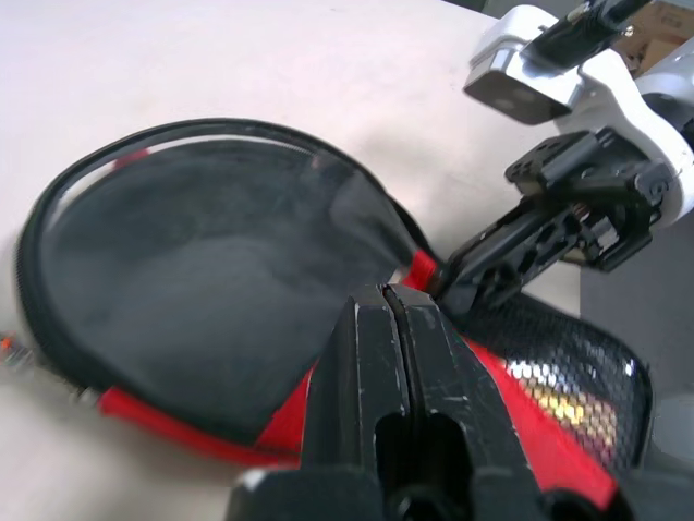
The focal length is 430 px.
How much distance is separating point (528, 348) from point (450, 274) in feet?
0.162

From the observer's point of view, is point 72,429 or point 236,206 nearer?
point 72,429

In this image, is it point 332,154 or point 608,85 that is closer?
point 608,85

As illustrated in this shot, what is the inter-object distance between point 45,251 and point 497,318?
0.189 metres

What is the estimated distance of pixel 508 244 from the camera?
17.5 centimetres

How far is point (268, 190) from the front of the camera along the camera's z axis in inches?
9.09

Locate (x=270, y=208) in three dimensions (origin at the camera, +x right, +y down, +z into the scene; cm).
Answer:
(-3.9, -2.7, 22.5)

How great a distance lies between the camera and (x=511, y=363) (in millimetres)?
179

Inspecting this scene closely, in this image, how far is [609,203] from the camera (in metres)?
0.165

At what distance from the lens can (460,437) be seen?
0.188ft

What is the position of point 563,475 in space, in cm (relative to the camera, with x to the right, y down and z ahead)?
(6.4, 6.4, 12.6)

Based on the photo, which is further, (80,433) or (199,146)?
(199,146)

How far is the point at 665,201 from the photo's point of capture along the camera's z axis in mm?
170

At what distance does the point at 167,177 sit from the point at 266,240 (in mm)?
59

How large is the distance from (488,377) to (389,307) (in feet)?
0.068

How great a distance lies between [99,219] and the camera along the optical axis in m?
0.190

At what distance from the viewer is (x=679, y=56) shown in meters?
0.200
